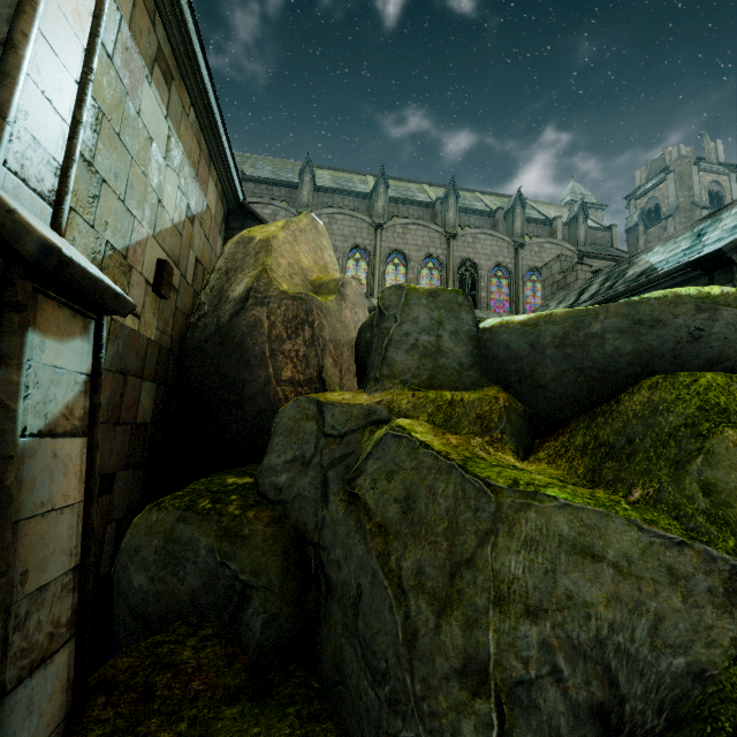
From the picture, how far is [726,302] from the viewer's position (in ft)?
7.94

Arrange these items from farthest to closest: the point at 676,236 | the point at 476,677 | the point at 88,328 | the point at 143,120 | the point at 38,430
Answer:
the point at 676,236 → the point at 143,120 → the point at 88,328 → the point at 38,430 → the point at 476,677

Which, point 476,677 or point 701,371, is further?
point 701,371

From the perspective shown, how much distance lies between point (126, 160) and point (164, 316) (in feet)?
7.30

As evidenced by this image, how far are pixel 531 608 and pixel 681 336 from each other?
2.18 m

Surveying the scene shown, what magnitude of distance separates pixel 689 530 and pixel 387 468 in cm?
147

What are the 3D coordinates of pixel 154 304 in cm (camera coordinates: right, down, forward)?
(-319, -95, 550)

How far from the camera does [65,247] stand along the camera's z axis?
6.35 ft

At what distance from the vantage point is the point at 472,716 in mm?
1306

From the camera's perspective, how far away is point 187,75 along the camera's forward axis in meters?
5.67

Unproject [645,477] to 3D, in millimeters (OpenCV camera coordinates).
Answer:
(1475, 579, 1962)

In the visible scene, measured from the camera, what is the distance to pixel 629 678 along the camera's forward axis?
1.31 metres

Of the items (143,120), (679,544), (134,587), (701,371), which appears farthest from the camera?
(143,120)

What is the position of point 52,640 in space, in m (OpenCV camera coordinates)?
(-1.57, 1.36, 1.84)

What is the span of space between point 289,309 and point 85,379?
9.83 ft

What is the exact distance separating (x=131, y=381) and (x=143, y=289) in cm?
128

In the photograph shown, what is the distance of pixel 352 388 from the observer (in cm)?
554

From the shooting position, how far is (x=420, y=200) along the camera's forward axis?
34094mm

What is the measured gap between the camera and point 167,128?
17.9ft

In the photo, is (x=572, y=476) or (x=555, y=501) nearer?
(x=555, y=501)

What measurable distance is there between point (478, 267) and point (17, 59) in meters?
31.3

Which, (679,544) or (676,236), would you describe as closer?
(679,544)

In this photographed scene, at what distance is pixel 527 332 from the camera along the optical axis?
310 cm
